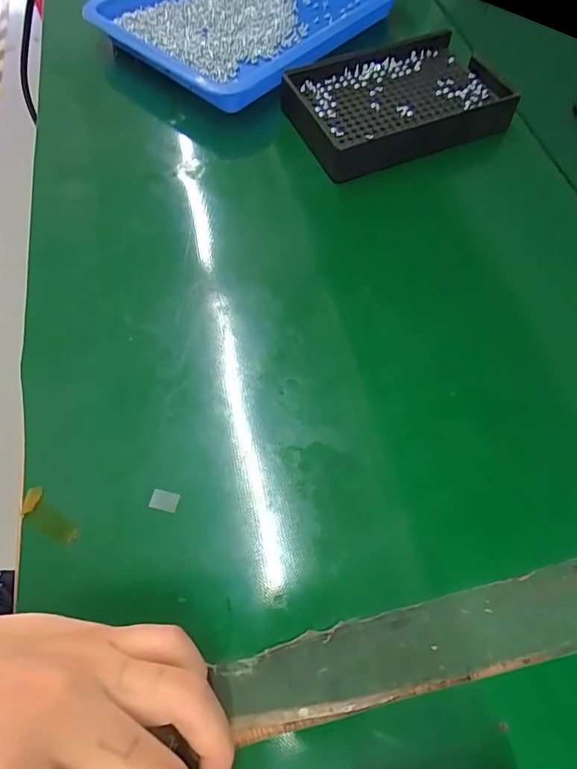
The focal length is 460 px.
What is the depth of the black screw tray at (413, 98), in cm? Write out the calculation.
Endpoints: (299, 135), (494, 74)
Real size ≈ 14.1 cm
Size in pixels = √((494 − 299)² + (135 − 74)²) = 204 px
Depth = focal length × real size ÷ size in pixels = 460 × 14.1 ÷ 204 = 31.8 cm
